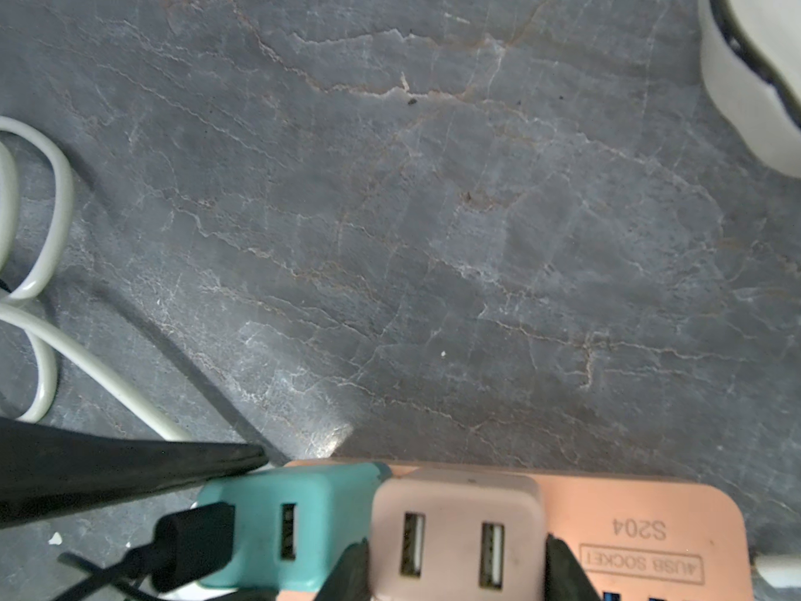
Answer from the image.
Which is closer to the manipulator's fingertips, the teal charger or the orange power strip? The teal charger
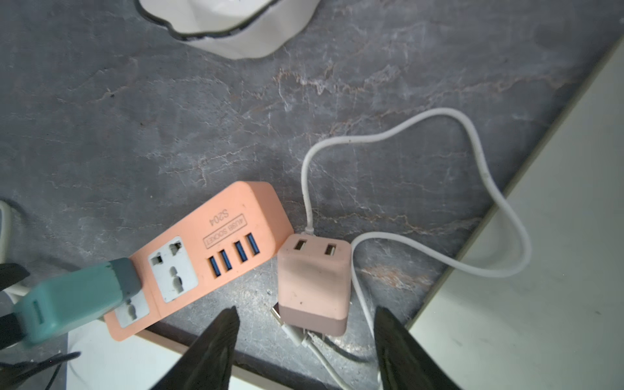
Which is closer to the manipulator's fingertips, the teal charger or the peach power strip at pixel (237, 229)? The peach power strip
